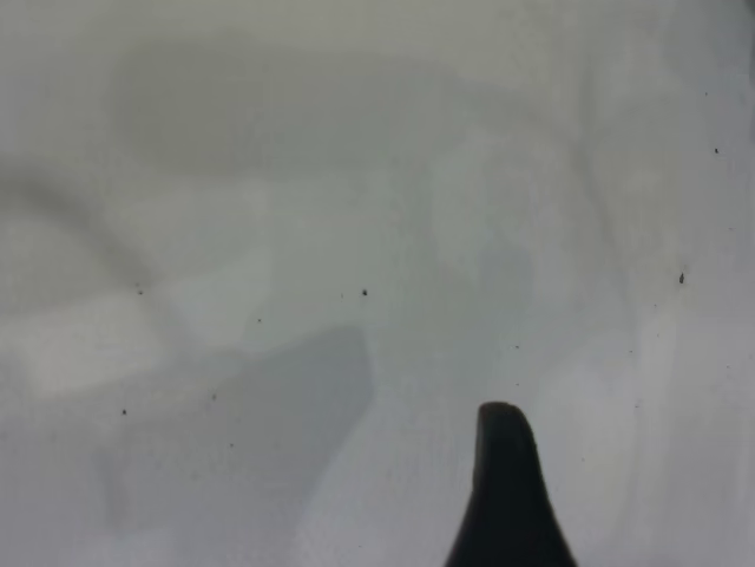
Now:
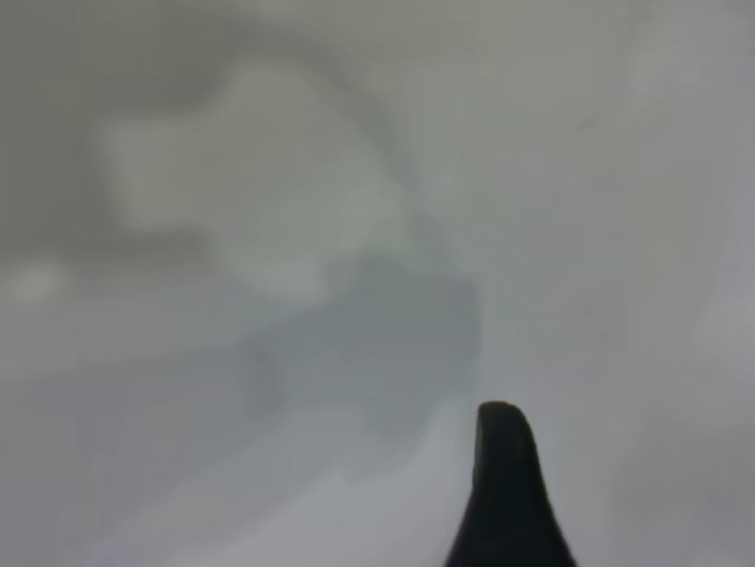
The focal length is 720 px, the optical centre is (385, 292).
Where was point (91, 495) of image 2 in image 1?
out of view
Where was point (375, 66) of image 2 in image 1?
[122, 255]
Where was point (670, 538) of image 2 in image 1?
out of view
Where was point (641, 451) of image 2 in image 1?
out of view
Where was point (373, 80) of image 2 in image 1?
[121, 270]
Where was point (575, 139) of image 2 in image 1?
[359, 301]
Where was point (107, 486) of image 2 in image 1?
out of view
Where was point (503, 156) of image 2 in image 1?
[283, 328]
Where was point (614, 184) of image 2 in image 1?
[405, 339]
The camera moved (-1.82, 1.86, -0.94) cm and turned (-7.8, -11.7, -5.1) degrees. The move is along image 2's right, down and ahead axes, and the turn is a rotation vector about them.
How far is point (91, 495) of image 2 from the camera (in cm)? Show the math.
Same point in image 1: out of view, so can't triangulate
Depth ≈ 14.8 cm
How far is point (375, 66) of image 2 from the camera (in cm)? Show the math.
Same point in image 1: (122, 255)
Lens distortion: small
Corrected for the turn = (122, 255) rotated by (7.8, 11.7, 5.1) degrees = (284, 143)
Shift in x = 284 − 375 = -91 px
Pixels from centre = 284 − 385 = -101 px
Depth = (focal length × move right − pixels from centre × move ahead) ÷ shift = (720 × (-1.82) − (-101) × (-0.94)) ÷ (-91) = (-1310.4 − 94.94) ÷ (-91) = -1405.34 ÷ (-91) = 15.4 cm
